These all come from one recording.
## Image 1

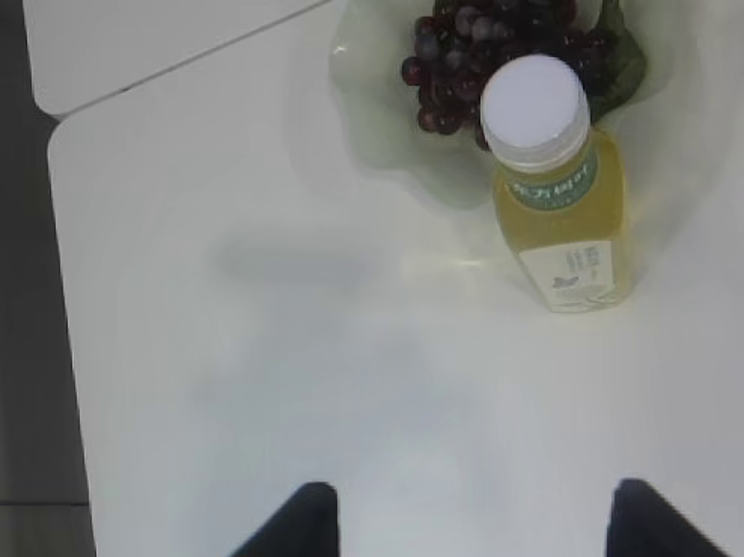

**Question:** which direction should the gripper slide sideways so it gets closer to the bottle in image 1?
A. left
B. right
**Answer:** B.

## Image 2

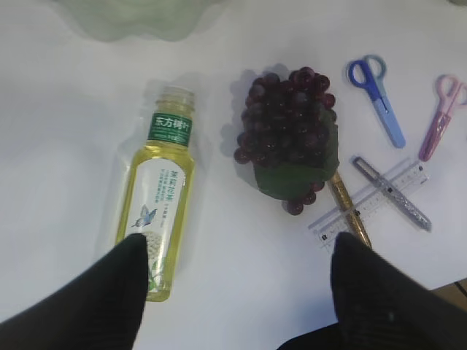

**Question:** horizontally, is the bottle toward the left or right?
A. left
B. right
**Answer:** A.

